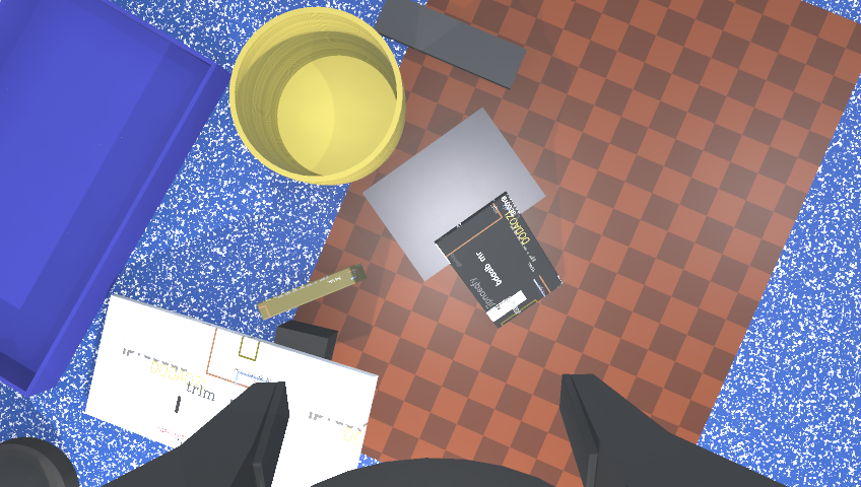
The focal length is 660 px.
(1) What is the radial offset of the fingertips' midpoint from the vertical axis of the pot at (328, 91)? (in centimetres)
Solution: 16.2
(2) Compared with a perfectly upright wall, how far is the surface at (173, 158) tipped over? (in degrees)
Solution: 0
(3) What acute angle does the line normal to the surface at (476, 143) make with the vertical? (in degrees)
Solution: 0
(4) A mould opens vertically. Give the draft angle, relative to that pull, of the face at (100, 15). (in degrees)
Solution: 90
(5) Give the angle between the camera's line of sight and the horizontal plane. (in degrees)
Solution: 87
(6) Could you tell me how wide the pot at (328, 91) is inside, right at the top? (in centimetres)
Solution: 10.9
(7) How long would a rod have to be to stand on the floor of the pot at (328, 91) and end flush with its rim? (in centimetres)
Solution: 8.0
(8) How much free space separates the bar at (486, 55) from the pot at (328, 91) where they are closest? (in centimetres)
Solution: 2.0
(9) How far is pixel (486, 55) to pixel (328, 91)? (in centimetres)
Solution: 12.7
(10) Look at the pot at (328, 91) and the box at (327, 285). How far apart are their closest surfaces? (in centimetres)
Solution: 6.0
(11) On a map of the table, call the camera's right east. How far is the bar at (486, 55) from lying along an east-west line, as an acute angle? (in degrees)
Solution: 24
